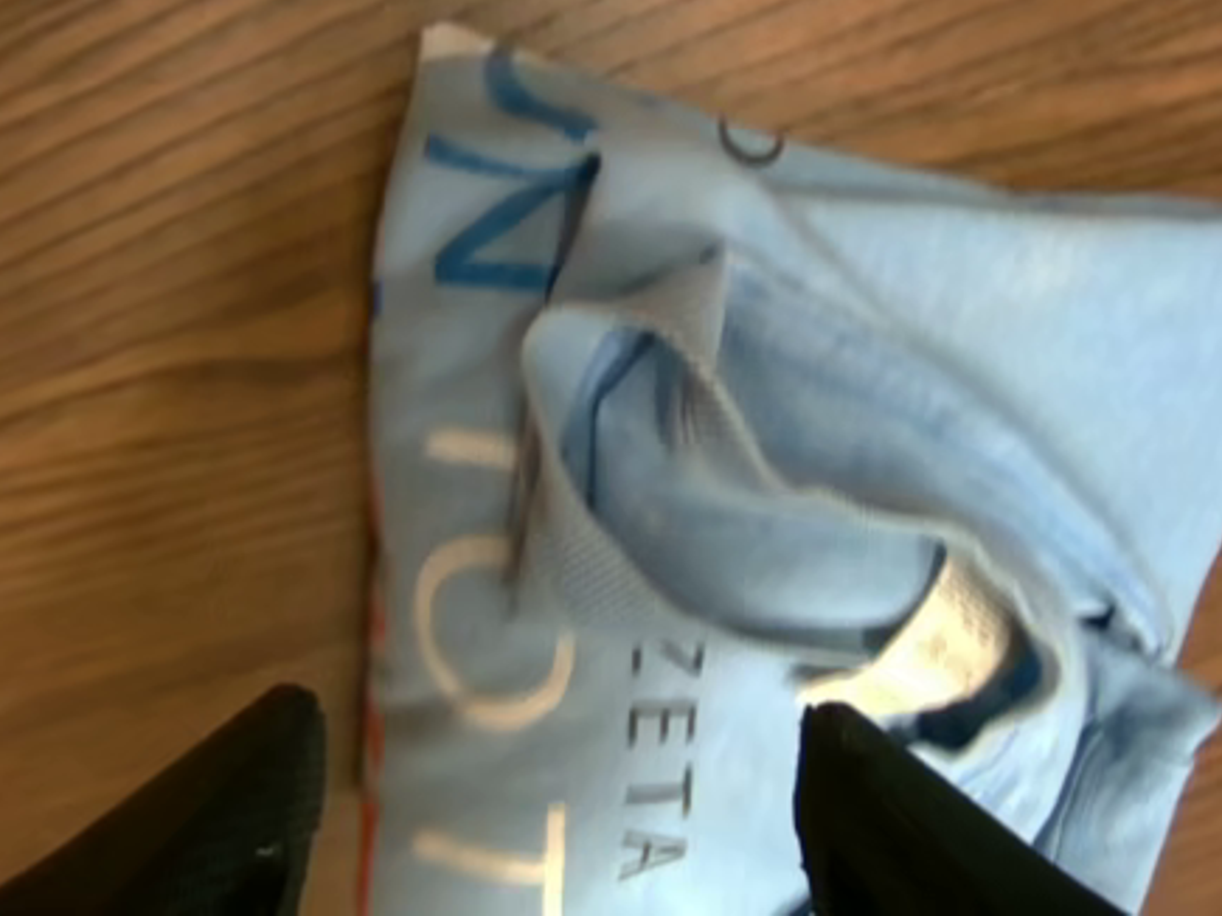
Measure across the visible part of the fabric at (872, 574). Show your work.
Real span ≈ 18.3 cm
Opposite edges: (375, 462), (1177, 644)
Span in the image = √((1177 - 375)² + (644 - 462)²) = 822 px
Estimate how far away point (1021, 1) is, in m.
0.186
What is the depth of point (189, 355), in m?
0.194
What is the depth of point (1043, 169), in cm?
19.8
